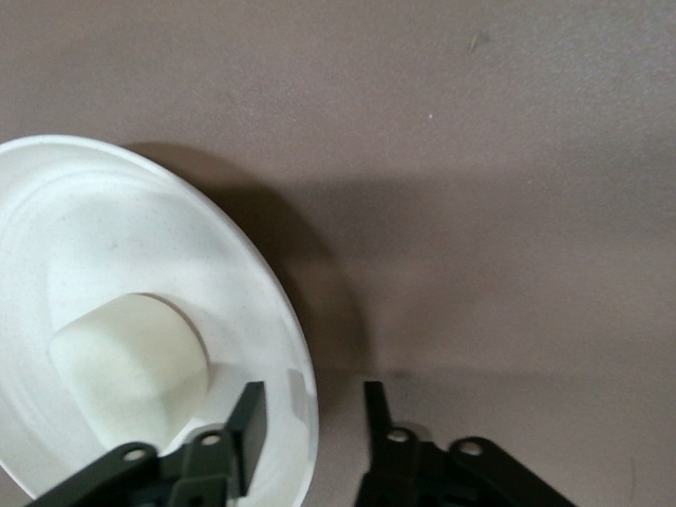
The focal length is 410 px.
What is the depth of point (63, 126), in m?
0.178
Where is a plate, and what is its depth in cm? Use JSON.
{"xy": [158, 211], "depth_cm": 16.5}
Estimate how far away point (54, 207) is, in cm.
17.9
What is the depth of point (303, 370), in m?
0.143
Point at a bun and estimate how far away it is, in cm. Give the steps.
Position in the image: (132, 364)
Edge pixels: (98, 307), (176, 434)
Span in the image = √((176 − 98)² + (434 − 307)²) = 149 px
Physical span ≈ 6.2 cm
Depth = focal length × physical span / span in the image = 410 × 6.2 / 149 = 17.1 cm
